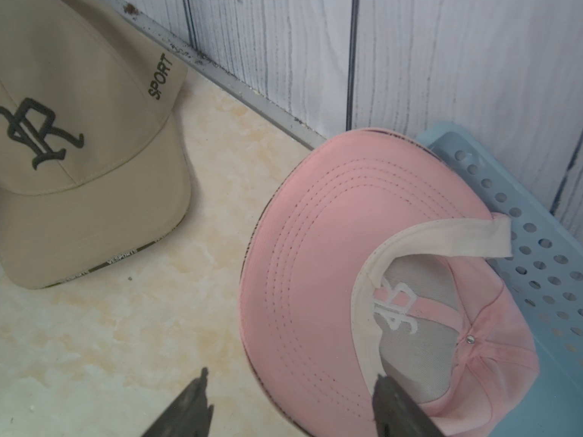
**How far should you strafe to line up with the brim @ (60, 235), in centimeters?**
left: 19.9 centimetres

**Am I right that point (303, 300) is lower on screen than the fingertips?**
no

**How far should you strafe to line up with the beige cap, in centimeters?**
left: 17.4 centimetres

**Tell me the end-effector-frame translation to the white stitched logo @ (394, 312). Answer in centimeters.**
right: 7.2 centimetres, then down: 4.3 centimetres, then forward: 8.3 centimetres

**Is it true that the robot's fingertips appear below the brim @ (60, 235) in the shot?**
yes

